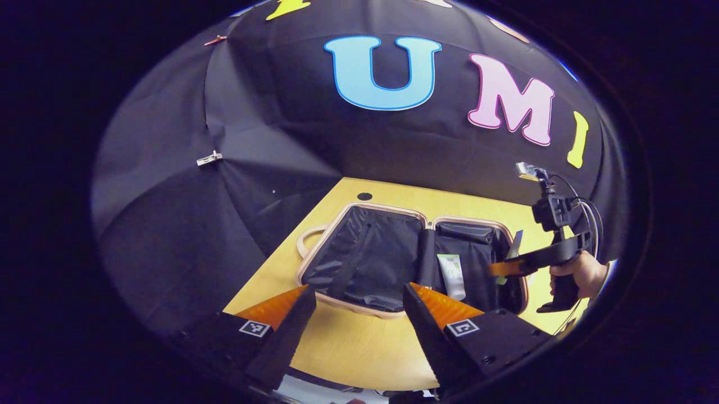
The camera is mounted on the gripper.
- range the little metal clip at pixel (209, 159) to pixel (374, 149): 581 mm
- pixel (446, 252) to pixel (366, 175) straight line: 451 mm
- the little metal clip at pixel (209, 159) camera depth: 429 mm
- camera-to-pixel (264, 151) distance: 572 mm
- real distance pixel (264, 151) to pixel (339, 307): 613 mm
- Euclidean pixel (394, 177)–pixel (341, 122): 308 mm
